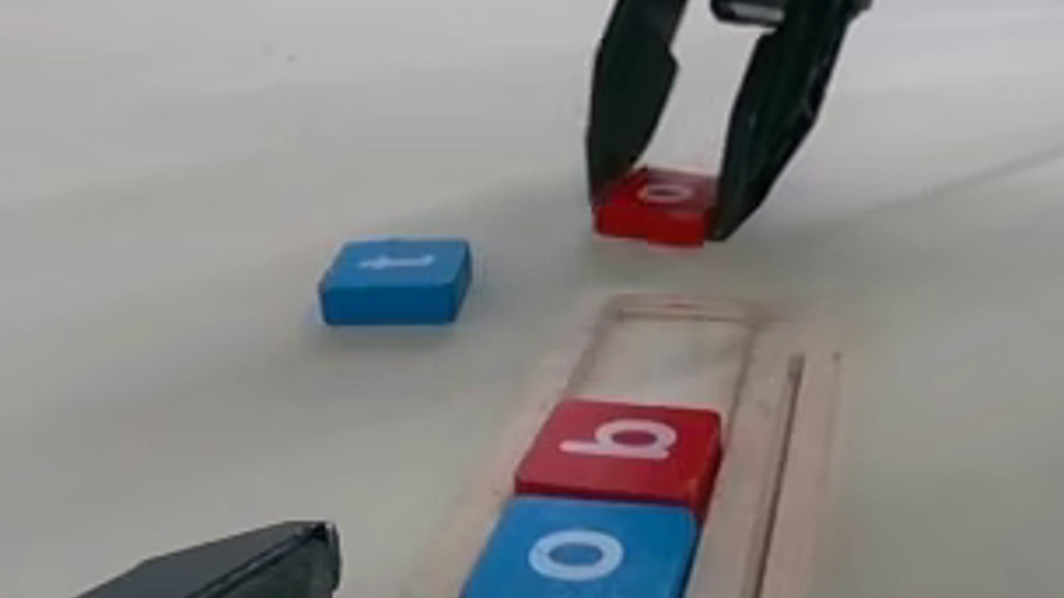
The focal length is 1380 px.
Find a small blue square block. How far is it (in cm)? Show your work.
Location: (582, 557)
Edges: (487, 541), (683, 577)
Size in pixels = sqrt((683 - 487)^2 + (577 - 541)^2) = 199 px
Physical size ≈ 3.1 cm
Depth = focal length * physical size / size in pixels = 1380 * 3.1 / 199 = 21.5 cm
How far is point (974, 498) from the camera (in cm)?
23.9
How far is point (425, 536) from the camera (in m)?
0.230
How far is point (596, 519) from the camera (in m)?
0.211
